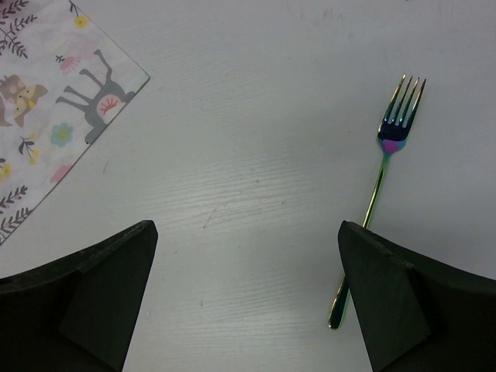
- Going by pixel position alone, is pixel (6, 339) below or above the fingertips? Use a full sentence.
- In the picture, pixel (6, 339) is below the fingertips.
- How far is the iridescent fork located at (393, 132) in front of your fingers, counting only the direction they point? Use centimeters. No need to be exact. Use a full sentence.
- Along where the gripper points, the separation between its tips and the iridescent fork located at (393, 132) is 11cm.
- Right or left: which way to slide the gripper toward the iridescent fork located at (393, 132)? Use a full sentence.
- In this image, the iridescent fork located at (393, 132) sits on the gripper's right.
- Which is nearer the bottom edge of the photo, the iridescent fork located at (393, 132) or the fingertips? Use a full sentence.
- The fingertips are closer to the bottom edge than the iridescent fork located at (393, 132).
